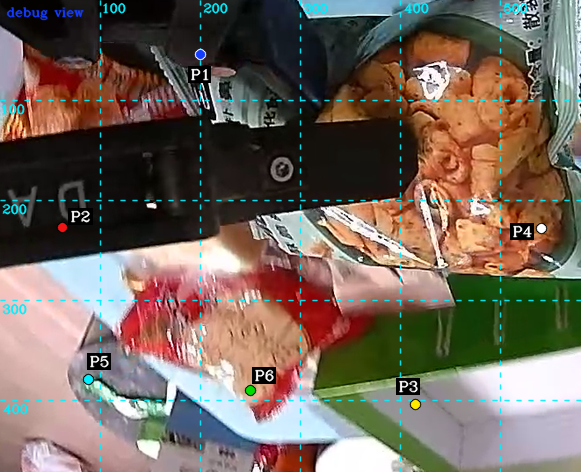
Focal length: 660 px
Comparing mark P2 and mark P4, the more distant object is mark P4.
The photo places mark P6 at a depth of 41.6 centimeters.
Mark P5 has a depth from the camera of 117.3 centimeters.
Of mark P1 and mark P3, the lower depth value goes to mark P1.
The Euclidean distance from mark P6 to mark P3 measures 15.3 centimeters.
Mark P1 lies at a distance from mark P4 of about 8.2 centimeters.
